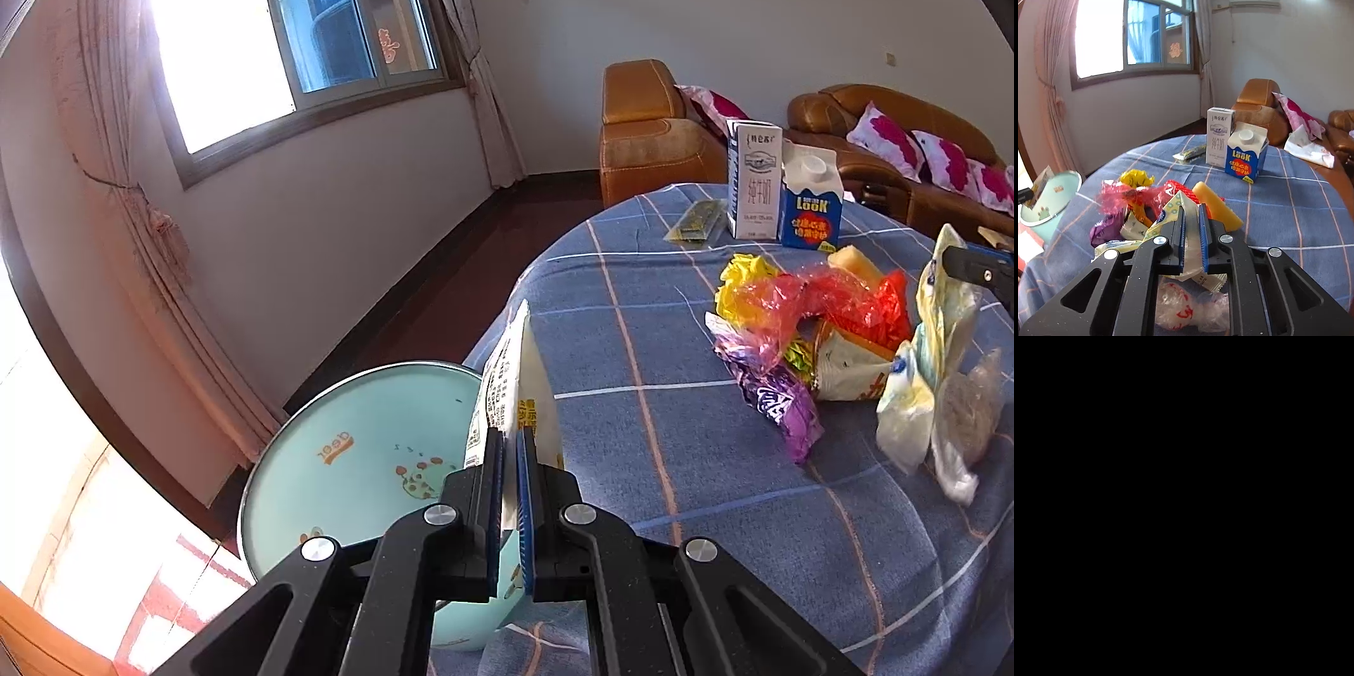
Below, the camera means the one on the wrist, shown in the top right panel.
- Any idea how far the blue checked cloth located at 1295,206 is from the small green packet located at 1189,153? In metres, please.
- 0.27 meters
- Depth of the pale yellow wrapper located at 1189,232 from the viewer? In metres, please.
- 0.11 meters
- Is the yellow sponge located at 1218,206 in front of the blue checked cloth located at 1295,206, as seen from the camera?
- Yes
